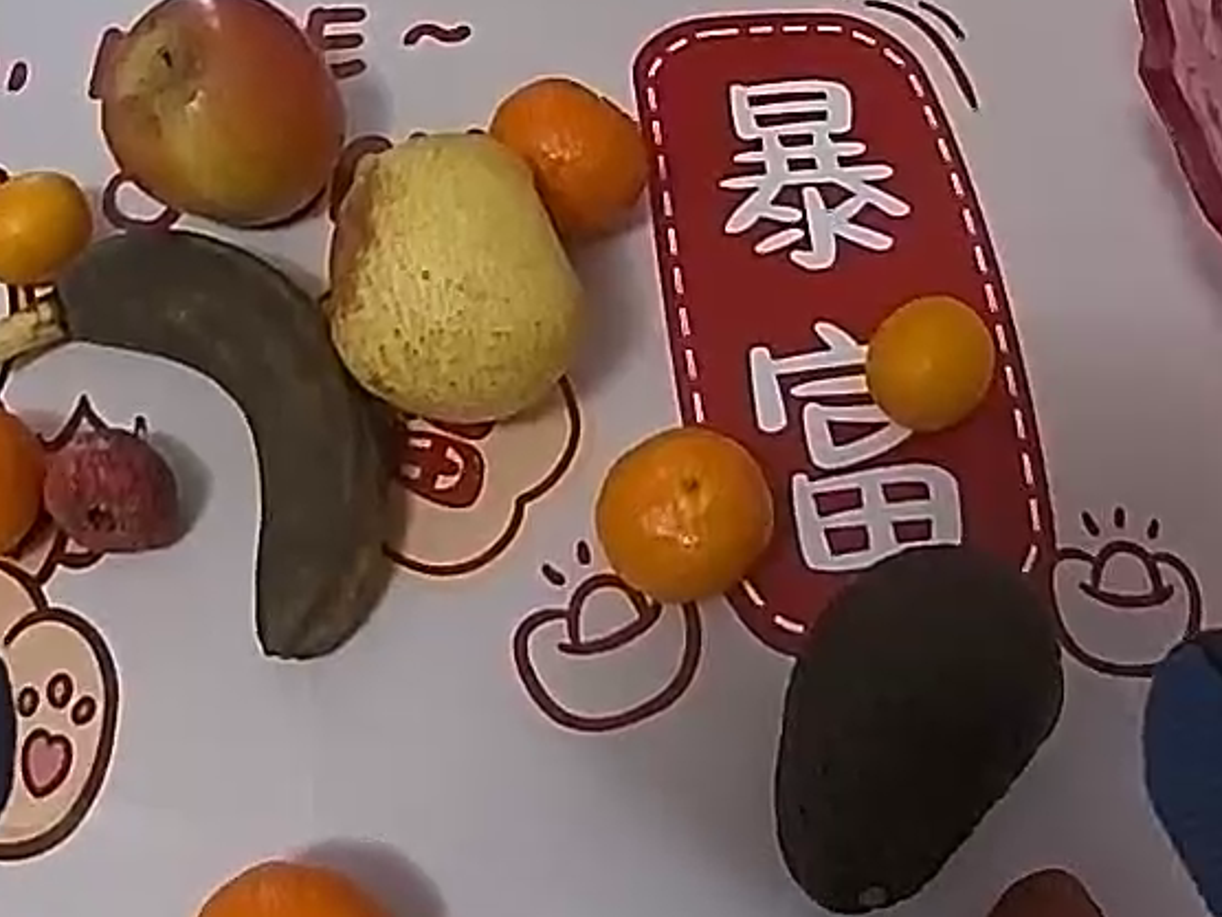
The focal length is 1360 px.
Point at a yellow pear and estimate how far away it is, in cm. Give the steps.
Location: (451, 275)
Edge pixels: (454, 133), (454, 427)
Apparent span = 427 - 133 = 294 px
Actual span ~ 6.9 cm
Depth = focal length * actual span / apparent span = 1360 * 6.9 / 294 = 31.9 cm
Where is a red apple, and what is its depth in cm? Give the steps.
Location: (220, 104)
Edge pixels: (102, 107), (343, 107)
Apparent span = 343 - 102 = 241 px
Actual span ~ 6.8 cm
Depth = focal length * actual span / apparent span = 1360 * 6.8 / 241 = 38.4 cm
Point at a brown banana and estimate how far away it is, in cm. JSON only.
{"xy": [273, 418], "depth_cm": 32.5}
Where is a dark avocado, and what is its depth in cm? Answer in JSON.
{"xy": [911, 726], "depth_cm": 25.5}
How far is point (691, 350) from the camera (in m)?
0.362
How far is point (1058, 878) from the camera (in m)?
0.262
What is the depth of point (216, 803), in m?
0.294
